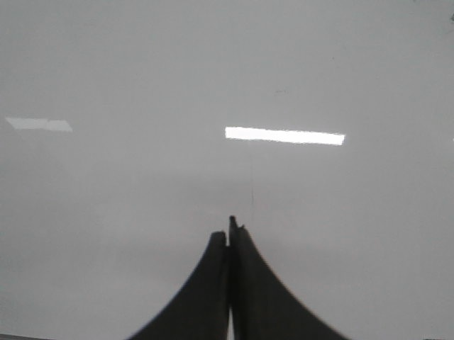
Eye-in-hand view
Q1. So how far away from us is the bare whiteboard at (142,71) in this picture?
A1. That's 32.1 centimeters.

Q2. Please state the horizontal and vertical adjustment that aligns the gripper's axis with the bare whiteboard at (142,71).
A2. 8.0 centimeters left and 3.6 centimeters up, roughly.

